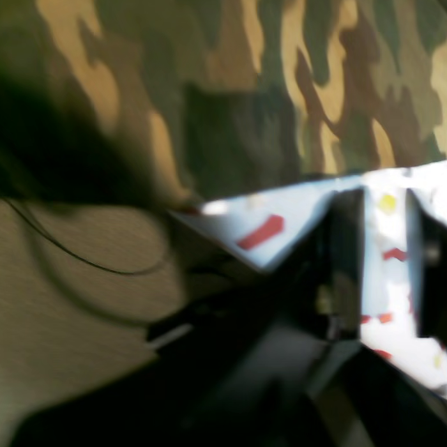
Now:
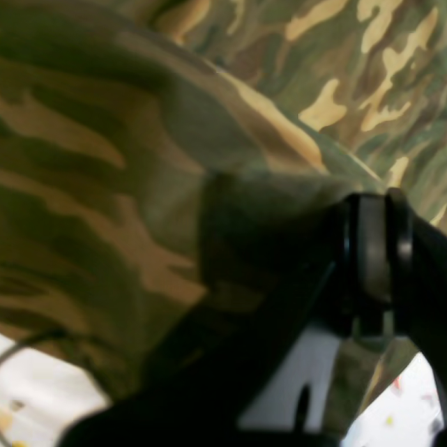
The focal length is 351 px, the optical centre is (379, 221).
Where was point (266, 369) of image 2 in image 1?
on the gripper
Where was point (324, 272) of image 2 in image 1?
on the gripper
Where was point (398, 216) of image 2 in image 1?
on the gripper
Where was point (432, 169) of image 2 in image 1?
out of view
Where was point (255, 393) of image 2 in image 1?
on the gripper
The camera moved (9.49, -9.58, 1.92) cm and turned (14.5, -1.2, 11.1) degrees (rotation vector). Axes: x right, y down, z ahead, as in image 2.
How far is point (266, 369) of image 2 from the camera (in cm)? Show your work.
Same point in image 1: it moves with the camera, so can't triangulate
Estimated depth ~ 5.5 cm
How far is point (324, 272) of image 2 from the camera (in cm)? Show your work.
Same point in image 1: it moves with the camera, so can't triangulate
Estimated depth ~ 8.0 cm
